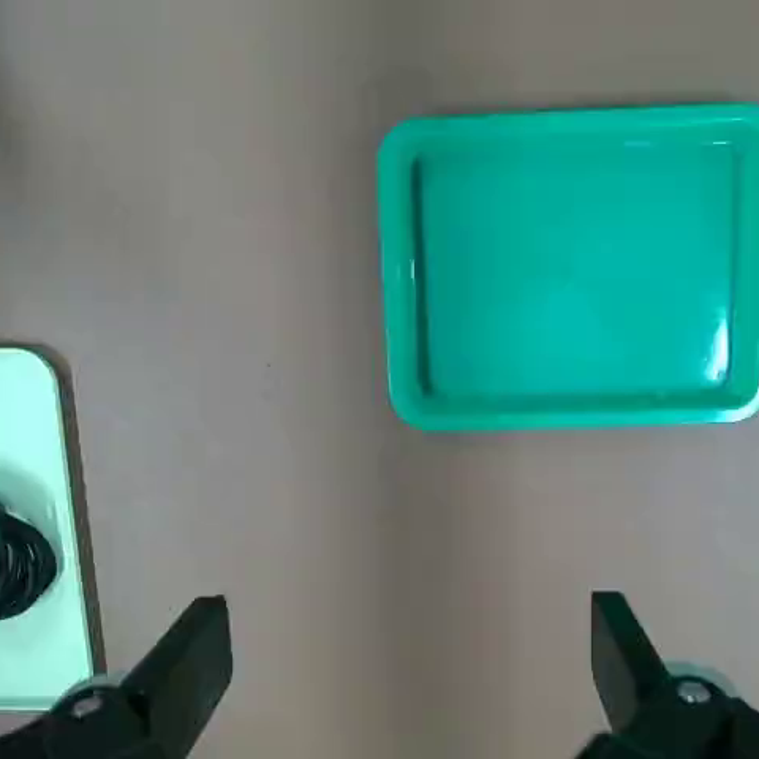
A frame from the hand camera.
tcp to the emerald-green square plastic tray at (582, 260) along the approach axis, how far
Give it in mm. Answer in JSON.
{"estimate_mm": 403}

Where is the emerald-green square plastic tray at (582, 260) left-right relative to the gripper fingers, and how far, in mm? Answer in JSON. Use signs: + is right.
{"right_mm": 125}

